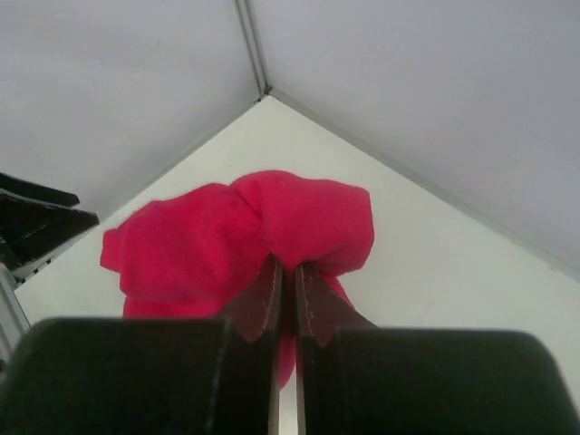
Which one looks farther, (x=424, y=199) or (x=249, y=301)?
(x=424, y=199)

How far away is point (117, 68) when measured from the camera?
0.655 m

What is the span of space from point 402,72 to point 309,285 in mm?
561

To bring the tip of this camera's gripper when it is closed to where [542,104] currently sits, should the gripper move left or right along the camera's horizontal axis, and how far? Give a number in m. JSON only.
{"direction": "right", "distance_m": 0.318}

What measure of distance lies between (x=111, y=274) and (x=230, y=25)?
1.901 ft

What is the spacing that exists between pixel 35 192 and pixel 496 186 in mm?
656

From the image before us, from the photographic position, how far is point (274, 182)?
0.144m

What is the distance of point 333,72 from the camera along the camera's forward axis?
2.282ft

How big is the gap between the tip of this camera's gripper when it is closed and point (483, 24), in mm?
451

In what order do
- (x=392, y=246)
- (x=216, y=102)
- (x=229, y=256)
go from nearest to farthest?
1. (x=229, y=256)
2. (x=392, y=246)
3. (x=216, y=102)

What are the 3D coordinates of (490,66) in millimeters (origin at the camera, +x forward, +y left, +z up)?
(457, -261, 203)

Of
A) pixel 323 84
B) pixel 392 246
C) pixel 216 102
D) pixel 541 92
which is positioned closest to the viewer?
pixel 541 92

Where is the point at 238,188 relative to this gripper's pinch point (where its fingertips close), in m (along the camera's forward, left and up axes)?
(0.006, 0.022, 0.033)

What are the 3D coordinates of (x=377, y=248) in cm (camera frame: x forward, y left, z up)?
(62.8, -15.3, -4.7)

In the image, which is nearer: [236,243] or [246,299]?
[246,299]

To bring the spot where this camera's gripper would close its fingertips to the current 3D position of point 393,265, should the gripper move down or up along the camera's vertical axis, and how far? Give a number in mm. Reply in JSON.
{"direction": "down", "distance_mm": 57}

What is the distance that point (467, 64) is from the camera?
48.0 centimetres

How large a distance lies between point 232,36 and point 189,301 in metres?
0.790

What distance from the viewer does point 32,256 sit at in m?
0.323

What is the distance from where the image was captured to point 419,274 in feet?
1.948

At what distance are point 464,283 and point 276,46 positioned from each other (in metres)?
0.615

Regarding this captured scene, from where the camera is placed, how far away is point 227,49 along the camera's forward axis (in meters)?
0.800

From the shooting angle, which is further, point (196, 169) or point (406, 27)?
point (196, 169)

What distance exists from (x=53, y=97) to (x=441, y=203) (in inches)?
28.40

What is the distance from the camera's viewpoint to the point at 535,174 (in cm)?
51.1

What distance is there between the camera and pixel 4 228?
305mm

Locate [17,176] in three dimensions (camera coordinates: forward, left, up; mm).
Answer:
(646, 504, 85)
